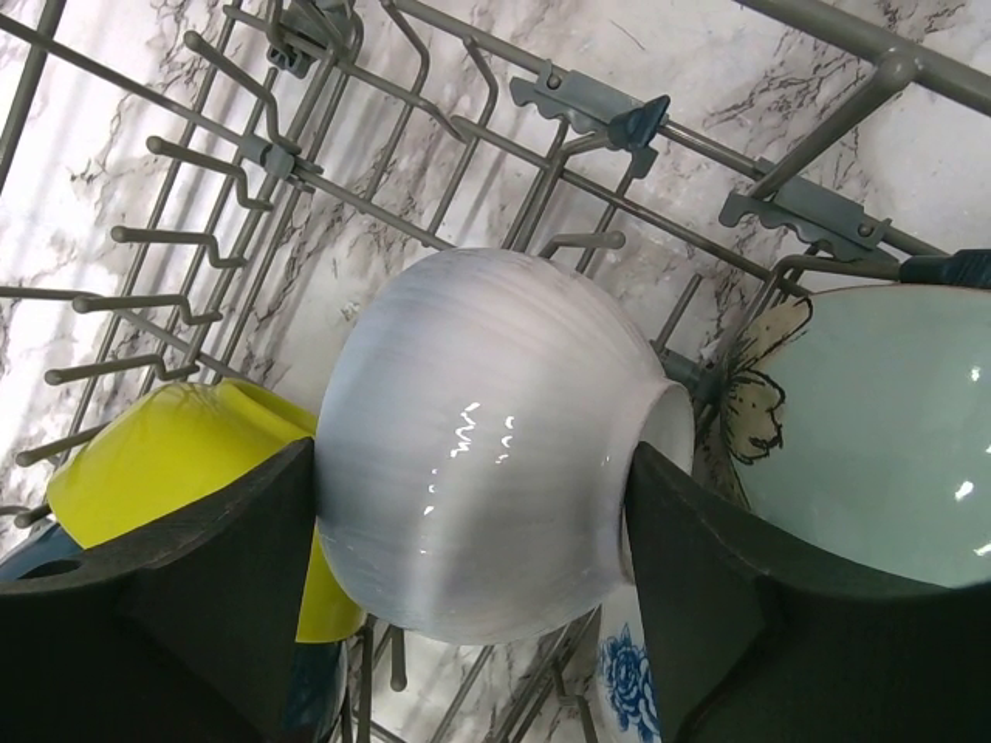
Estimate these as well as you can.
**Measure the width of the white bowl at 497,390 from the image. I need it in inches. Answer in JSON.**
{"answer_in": 2.9}

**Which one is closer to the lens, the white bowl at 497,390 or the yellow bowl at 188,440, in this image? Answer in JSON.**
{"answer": "white bowl"}

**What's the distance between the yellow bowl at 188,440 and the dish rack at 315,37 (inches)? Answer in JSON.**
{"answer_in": 6.2}

